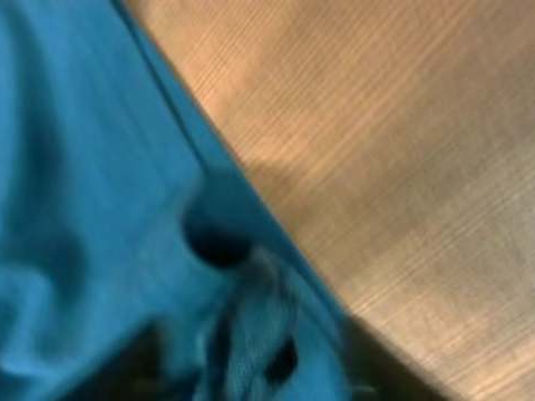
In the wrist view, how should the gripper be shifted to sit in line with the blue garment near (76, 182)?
9.0 cm left, 0.6 cm up
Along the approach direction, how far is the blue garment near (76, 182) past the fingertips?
roughly 9.0 cm
